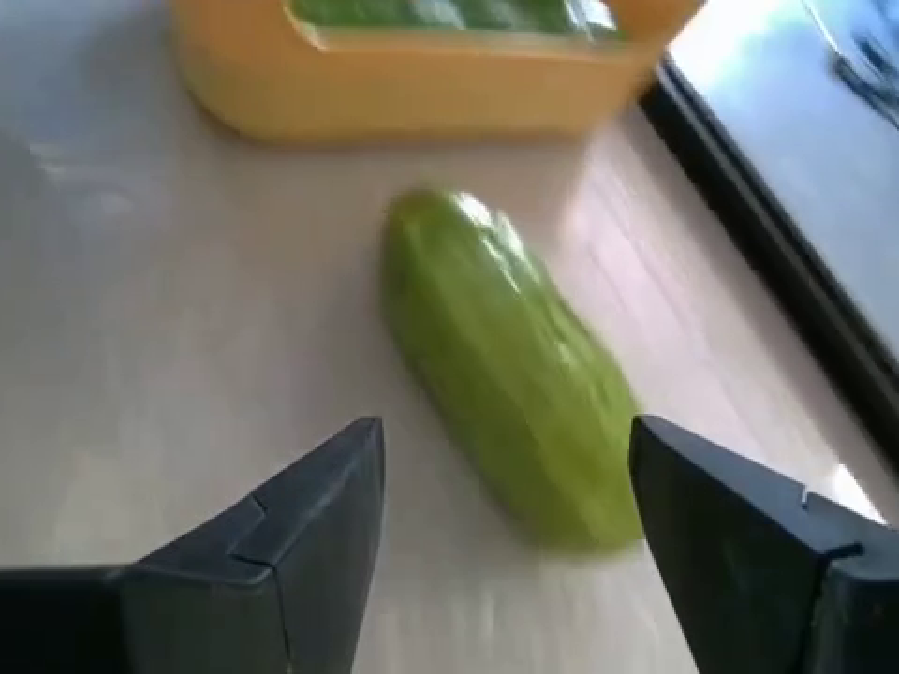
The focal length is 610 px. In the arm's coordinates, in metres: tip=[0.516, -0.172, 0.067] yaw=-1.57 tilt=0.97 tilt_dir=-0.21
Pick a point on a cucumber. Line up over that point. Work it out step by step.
Cucumber: pixel (517, 373)
Going straight down, the gripper lands at: (423, 541)
Offset right in the image ≈ 0.014 m
Offset up in the image ≈ 0.033 m
Image right, in the arm's axes = (cos(yaw), sin(yaw)) = (cos(-1.57), sin(-1.57)) = (0.001, -1.000)
Image up, in the arm's axes = (-sin(yaw), cos(yaw)) = (1.000, 0.001)
Move = offset right × image right + offset up × image up = 0.014 × (0.001, -1.000) + 0.033 × (1.000, 0.001) = (0.033, -0.014) m
Goal = tip + move = (0.516, -0.172) + (0.033, -0.014) = (0.549, -0.186) m
Distance to move = √(0.033² + (-0.014)²) = 0.036 m
Already lined up (within 0.02 m)? 0.036 ≥ 0.02, so no
